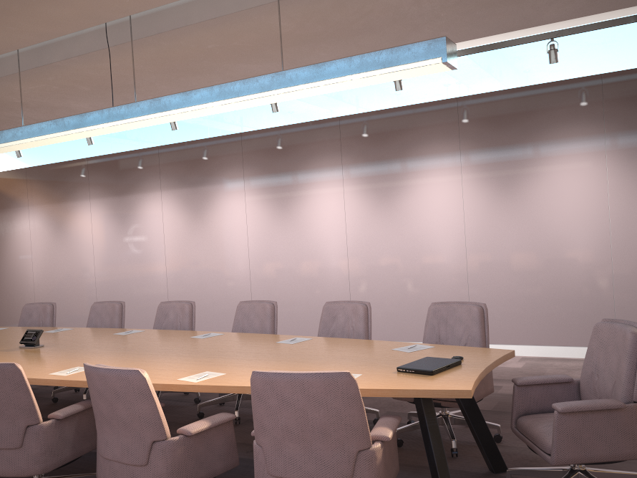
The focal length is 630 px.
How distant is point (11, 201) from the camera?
11.4m

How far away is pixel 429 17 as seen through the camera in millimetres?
4779

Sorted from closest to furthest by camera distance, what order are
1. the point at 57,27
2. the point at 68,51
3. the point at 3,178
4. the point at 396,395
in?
the point at 396,395, the point at 57,27, the point at 68,51, the point at 3,178

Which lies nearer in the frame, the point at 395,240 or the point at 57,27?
the point at 57,27

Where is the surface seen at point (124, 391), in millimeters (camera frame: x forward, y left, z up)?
(2991, 917, -722)

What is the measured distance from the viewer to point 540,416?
11.6ft

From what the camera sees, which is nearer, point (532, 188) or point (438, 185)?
point (532, 188)

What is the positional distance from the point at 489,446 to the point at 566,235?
3.78 meters

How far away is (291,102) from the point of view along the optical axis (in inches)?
353

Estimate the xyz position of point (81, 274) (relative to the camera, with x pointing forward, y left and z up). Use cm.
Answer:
(1065, 400, -60)

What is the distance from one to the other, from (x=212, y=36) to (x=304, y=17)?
77cm

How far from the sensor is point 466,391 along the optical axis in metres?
3.00

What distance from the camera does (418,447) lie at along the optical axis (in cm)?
443

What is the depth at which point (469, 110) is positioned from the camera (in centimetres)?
745

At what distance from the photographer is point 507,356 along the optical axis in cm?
378

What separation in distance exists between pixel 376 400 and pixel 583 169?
11.2ft

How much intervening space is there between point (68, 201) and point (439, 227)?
6.49 metres

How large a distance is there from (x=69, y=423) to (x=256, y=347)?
4.48ft

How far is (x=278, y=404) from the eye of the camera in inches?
107

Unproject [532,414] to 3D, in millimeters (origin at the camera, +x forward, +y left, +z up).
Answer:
(3668, -1233, -1012)

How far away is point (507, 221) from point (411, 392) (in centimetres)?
465

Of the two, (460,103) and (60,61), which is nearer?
(60,61)

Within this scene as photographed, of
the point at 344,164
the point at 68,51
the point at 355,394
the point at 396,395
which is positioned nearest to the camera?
the point at 355,394
